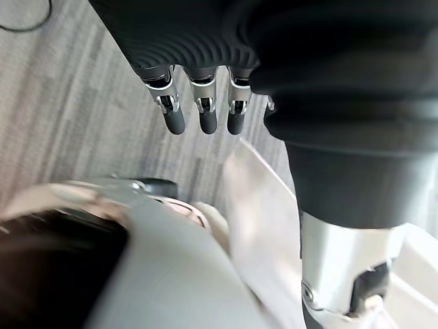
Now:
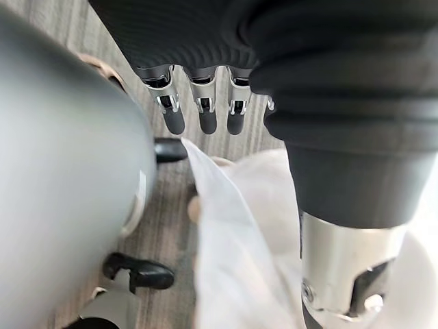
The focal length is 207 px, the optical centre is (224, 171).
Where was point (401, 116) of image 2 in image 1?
on the gripper
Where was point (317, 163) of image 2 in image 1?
on the gripper
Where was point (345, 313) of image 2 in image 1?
on the gripper
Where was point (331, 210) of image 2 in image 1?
on the gripper
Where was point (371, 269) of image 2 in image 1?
on the gripper
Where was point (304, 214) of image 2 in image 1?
on the gripper
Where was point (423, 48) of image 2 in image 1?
on the gripper
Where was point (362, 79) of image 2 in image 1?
on the gripper
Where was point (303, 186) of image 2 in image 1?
on the gripper
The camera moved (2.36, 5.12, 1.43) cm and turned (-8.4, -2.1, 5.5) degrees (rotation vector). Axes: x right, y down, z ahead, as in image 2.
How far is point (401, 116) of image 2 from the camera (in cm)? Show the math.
Same point in image 1: it moves with the camera, so can't triangulate
Depth ≈ 4.8 cm
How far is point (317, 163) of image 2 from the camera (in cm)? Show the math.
Same point in image 1: it moves with the camera, so can't triangulate
Depth ≈ 6.2 cm
